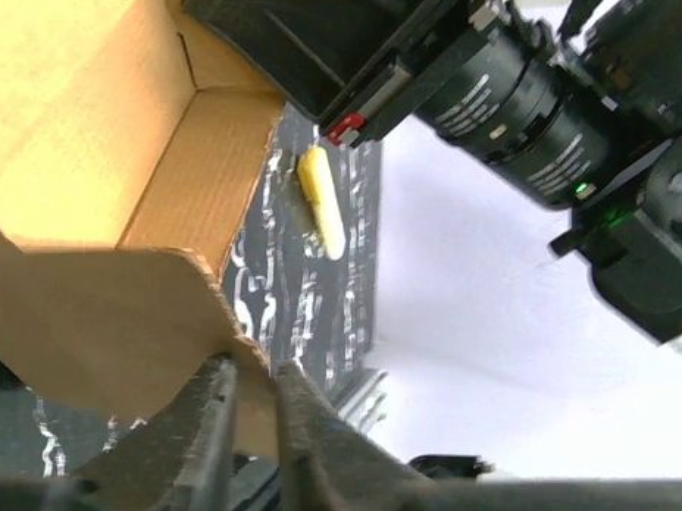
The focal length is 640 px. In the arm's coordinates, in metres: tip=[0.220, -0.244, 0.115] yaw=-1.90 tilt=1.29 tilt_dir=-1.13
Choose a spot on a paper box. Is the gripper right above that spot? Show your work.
Paper box: at (72, 121)
Where the gripper would land: (131, 359)
Offset right in the picture ≈ 0.051 m (as if seen from straight overhead; perspective puts the point's pixel left of the landing spot)
Offset up in the picture ≈ 0.067 m
Picture right, in the arm's axes = (cos(yaw), sin(yaw)) = (cos(-1.90), sin(-1.90)) = (-0.323, -0.946)
Picture up, in the arm's axes = (-sin(yaw), cos(yaw)) = (0.946, -0.323)
Move = offset right · picture right + offset up · picture up = 0.051 · (-0.323, -0.946) + 0.067 · (0.946, -0.323) = (0.047, -0.070) m
New position = tip + move = (0.220, -0.244) + (0.047, -0.070) = (0.267, -0.314) m
Length of the move = √(0.047² + (-0.070)²) = 0.084 m
Lined up (within 0.02 m)? 0.084 ≥ 0.02, so no
